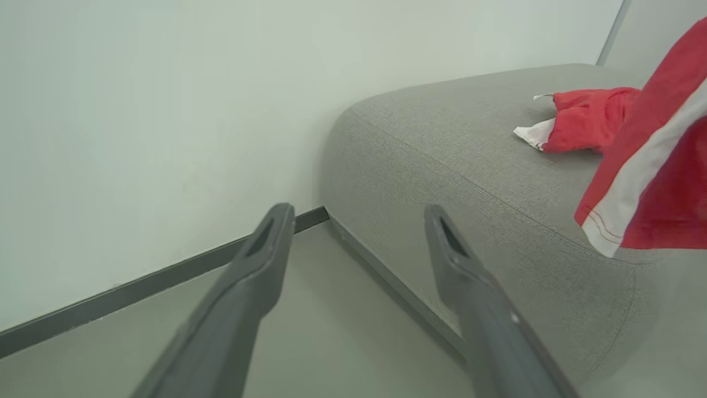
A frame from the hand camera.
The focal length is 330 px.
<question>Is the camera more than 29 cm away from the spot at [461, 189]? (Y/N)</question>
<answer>Y</answer>
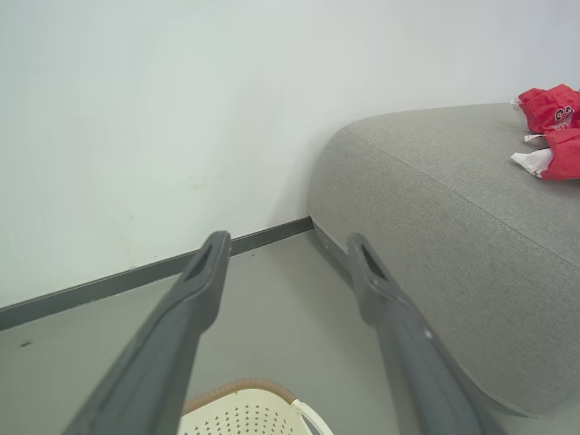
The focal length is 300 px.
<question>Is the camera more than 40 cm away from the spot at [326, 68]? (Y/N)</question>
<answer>Y</answer>
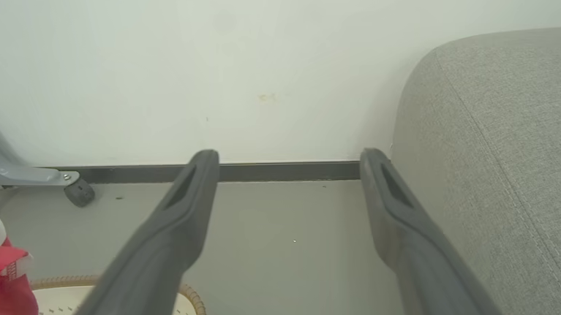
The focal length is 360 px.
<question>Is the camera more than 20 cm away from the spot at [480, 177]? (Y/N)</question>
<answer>Y</answer>
